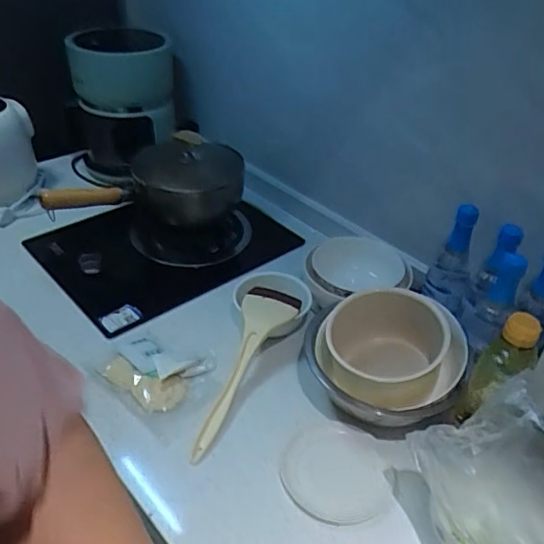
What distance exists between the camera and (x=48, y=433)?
0.35 meters

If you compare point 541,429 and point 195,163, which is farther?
point 195,163

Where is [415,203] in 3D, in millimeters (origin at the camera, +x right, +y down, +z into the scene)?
(334, -160, 1272)

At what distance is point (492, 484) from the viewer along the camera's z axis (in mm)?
509

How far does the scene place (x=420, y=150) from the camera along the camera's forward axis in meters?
1.13

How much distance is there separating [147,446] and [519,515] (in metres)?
0.44

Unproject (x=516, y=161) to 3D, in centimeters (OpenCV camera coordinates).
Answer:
(48.3, -21.8, 107.8)

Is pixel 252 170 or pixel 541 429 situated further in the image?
pixel 252 170

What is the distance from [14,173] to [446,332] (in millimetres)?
930

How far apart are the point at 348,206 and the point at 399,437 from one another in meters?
0.80

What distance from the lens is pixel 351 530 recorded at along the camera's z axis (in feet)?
2.06

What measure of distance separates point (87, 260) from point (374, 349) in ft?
1.68

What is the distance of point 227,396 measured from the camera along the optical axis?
2.468ft

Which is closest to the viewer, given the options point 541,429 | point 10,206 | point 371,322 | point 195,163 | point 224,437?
point 541,429

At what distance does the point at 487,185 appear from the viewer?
112.7 centimetres

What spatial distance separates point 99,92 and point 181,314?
55.8 centimetres

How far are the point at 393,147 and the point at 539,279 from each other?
0.53 meters

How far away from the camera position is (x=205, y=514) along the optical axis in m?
0.64

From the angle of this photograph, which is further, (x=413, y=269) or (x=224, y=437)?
(x=413, y=269)

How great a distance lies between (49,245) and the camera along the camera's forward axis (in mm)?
1060

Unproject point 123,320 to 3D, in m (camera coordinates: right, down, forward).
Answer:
(-0.242, 0.079, 0.887)

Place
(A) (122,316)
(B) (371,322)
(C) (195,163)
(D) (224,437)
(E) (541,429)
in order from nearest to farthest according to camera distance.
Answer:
(E) (541,429) < (D) (224,437) < (B) (371,322) < (A) (122,316) < (C) (195,163)

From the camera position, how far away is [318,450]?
70.8 centimetres
